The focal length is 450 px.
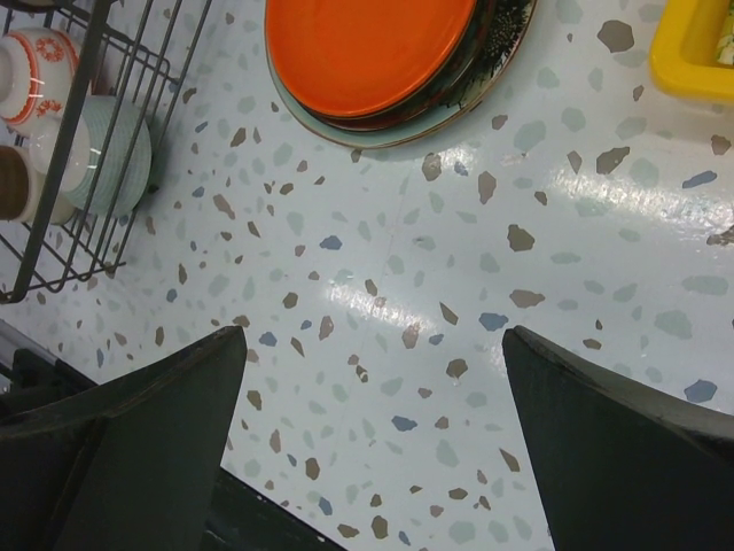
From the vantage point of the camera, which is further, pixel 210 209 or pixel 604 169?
pixel 210 209

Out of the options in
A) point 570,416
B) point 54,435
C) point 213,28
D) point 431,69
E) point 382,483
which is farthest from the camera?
point 213,28

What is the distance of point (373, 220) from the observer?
1.095 feet

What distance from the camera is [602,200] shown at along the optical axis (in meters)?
0.267

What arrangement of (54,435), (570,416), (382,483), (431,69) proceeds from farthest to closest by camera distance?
1. (382,483)
2. (431,69)
3. (570,416)
4. (54,435)

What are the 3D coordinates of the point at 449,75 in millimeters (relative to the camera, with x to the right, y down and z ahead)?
(44, -126, 272)

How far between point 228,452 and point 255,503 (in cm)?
5.1

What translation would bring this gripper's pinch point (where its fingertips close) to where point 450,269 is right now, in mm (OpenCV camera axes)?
(52, -27, 161)

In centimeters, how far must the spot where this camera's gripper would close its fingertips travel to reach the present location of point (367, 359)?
19.8

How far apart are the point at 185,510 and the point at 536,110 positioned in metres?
0.278

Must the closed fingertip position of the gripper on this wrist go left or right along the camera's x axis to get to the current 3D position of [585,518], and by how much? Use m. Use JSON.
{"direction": "right", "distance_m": 0.045}

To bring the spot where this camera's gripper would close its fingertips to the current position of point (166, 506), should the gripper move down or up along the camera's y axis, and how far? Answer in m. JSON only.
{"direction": "down", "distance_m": 0.030}

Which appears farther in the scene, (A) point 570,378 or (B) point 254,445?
(B) point 254,445

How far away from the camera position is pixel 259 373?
0.391 m

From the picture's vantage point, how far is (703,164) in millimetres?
244

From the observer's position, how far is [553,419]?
0.109m

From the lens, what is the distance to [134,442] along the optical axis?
0.083 m

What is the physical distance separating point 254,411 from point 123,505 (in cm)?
33.2

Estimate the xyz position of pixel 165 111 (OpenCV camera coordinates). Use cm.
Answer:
(-19.8, -16.1, 42.1)

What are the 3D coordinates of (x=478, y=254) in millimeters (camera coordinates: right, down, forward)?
(69, -19, 301)

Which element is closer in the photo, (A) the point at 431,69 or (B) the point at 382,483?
(A) the point at 431,69

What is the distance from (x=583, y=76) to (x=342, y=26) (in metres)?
0.154

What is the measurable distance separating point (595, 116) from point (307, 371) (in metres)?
0.273

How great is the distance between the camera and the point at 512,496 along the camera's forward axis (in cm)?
30.2

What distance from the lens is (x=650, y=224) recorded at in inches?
10.10

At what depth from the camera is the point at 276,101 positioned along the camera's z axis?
0.364 m

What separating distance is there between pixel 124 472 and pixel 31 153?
0.408 metres
